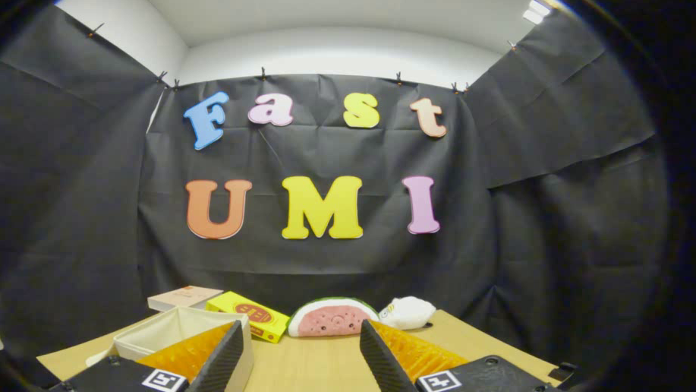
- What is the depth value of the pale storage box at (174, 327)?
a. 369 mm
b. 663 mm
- a
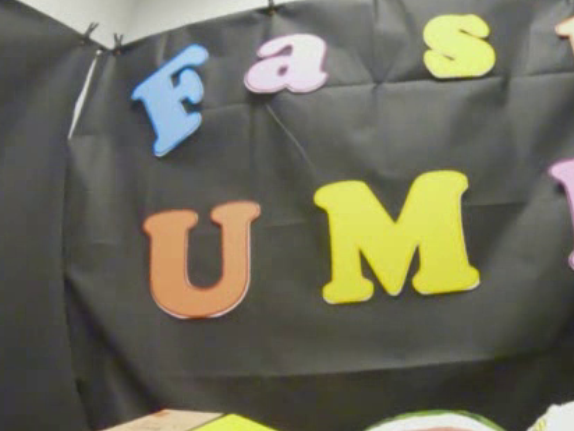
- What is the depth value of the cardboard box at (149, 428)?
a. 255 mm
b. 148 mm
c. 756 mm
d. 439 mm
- c
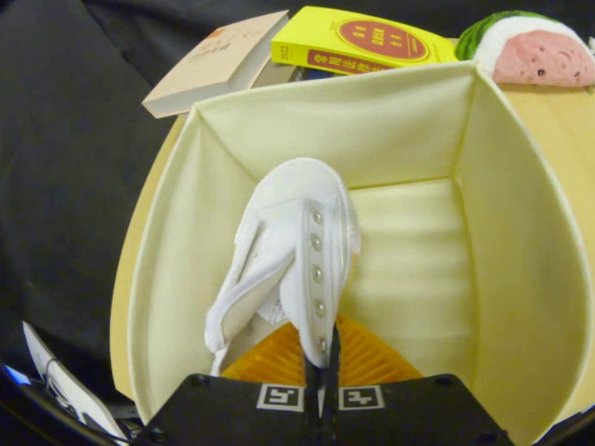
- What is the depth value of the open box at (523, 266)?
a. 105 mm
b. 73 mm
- a
